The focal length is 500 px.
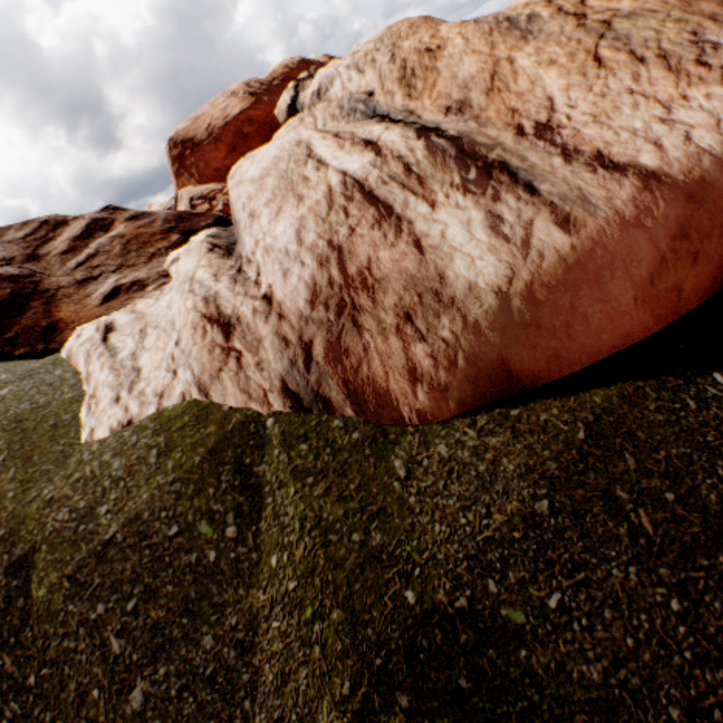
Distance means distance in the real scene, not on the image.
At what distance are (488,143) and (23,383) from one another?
16.2 feet

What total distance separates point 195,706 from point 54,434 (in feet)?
8.44

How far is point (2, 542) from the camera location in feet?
12.1

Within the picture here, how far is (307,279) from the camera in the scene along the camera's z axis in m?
3.91

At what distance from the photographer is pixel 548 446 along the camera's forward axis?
309cm

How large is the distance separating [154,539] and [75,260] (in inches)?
202

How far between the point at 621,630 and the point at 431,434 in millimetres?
1416

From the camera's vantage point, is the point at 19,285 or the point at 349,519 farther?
the point at 19,285

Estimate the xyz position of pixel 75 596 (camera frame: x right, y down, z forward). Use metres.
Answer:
(-1.83, 1.49, 3.36)

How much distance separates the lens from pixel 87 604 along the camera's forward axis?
131 inches

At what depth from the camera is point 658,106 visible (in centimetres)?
356

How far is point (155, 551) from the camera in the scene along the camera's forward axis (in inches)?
134

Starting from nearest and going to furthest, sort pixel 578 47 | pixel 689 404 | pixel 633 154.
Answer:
pixel 689 404 < pixel 633 154 < pixel 578 47

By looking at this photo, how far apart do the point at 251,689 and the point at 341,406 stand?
1.70 m

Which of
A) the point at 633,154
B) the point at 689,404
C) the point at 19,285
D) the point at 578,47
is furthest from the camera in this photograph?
the point at 19,285

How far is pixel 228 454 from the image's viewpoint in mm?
3676

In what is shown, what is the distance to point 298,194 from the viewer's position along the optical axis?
14.0 feet

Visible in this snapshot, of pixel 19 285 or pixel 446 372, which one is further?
pixel 19 285

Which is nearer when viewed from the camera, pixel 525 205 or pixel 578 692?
pixel 578 692

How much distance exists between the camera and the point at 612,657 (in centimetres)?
255

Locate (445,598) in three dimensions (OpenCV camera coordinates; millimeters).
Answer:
(450, 1251, 2779)

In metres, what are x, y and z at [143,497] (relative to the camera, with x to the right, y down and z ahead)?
(-1.54, 0.94, 3.62)

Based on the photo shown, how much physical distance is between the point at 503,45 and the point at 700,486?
431 cm
